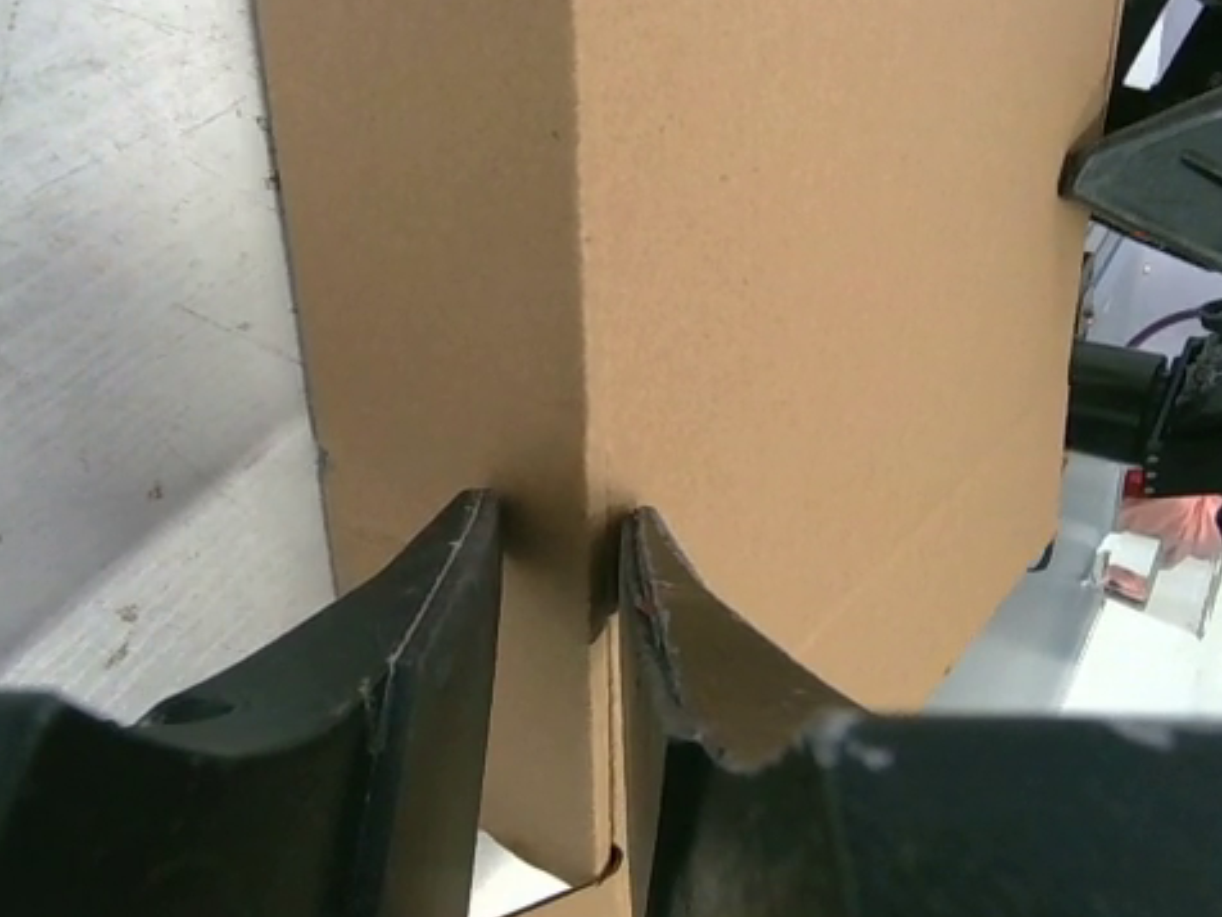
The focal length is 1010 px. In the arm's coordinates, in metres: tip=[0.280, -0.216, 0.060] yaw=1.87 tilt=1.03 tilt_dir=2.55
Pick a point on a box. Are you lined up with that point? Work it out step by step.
Box: at (684, 93)
Spot straight below the gripper: (556, 523)
Gap right in the image ~ 0.027 m
Gap up in the image ~ 0.061 m
Image right, in the arm's axes = (cos(yaw), sin(yaw)) = (cos(1.87), sin(1.87)) = (-0.295, 0.956)
Image up, in the arm's axes = (-sin(yaw), cos(yaw)) = (-0.956, -0.295)
Move = gap right * image right + gap up * image up = 0.027 * (-0.295, 0.956) + 0.061 * (-0.956, -0.295) = (-0.066, 0.008) m
Target = tip + move = (0.280, -0.216) + (-0.066, 0.008) = (0.214, -0.208) m
Length of the move = sqrt((-0.066)**2 + 0.008**2) = 0.066 m
Lined up (within 0.02 m)? 0.066 >= 0.02, so no
